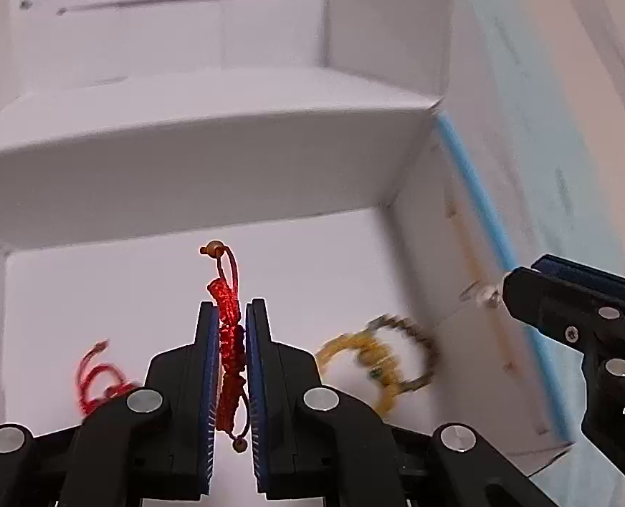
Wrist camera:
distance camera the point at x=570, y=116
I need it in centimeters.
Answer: 52.4
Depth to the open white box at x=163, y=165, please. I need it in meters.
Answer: 0.262
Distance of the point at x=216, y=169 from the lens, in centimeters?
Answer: 28.0
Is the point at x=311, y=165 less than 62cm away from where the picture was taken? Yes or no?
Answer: yes
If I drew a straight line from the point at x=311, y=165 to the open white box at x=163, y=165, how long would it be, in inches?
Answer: 4.0
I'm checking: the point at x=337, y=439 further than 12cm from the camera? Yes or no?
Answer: no
